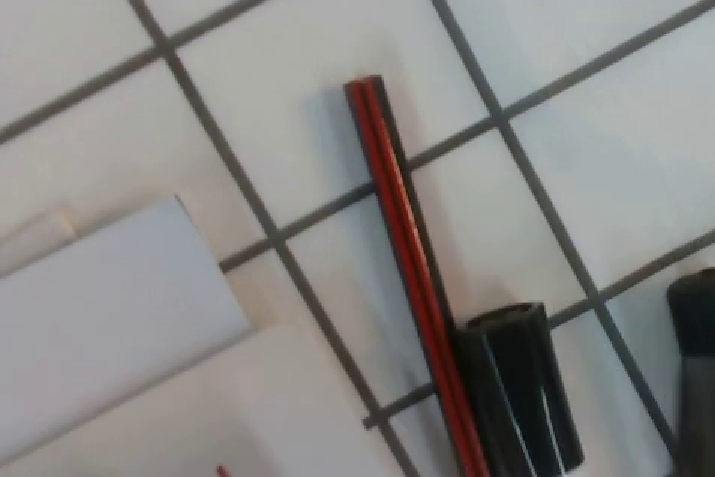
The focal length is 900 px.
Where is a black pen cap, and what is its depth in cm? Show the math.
Position in the image: (507, 354)
Endpoints: (474, 407), (561, 384)
Apparent size = √((561 − 474)² + (407 − 384)²) = 90 px
Actual size ≈ 1.7 cm
Depth = focal length × actual size / apparent size = 900 × 1.7 / 90 = 17.0 cm
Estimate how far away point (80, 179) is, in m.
0.17
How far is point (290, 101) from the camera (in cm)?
17.0
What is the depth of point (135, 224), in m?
0.17
